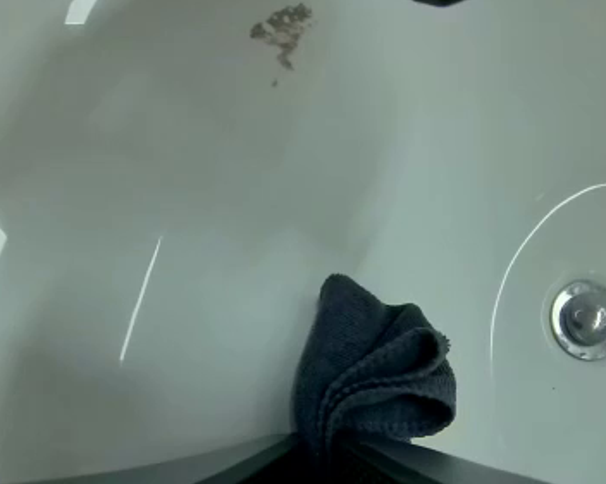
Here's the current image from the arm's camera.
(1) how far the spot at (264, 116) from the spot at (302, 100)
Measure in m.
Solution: roughly 0.022 metres
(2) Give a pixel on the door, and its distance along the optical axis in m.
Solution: no door visible
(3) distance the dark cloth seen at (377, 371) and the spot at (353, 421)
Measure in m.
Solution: roughly 0.022 metres
